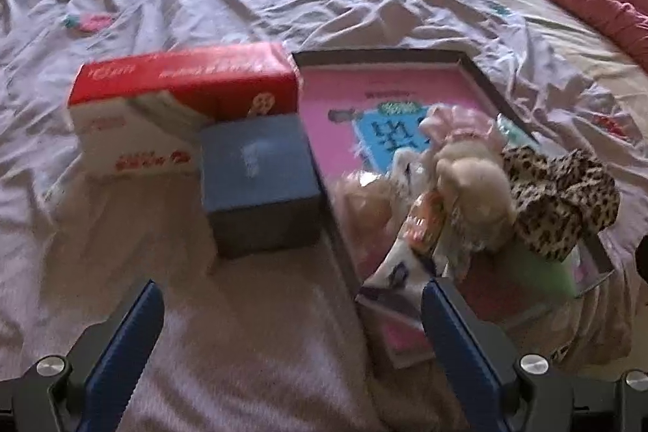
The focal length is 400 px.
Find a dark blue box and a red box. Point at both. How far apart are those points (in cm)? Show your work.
Dark blue box: at (261, 189), depth ~ 25.0 cm
Red box: at (138, 113), depth ~ 27.0 cm
Gap in the image plane ~ 10.6 cm
Depth gap = 27.0 - 25.0 = 2.0 cm
Straight-line distance = sqrt(gap in the image plane**2 + depth gap**2) = sqrt(10.6**2 + 2.0**2) = 10.8 cm
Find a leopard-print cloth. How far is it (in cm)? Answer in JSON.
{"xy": [565, 198], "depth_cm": 22.4}
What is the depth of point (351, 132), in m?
0.357
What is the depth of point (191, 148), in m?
0.300
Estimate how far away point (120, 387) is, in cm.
7.8
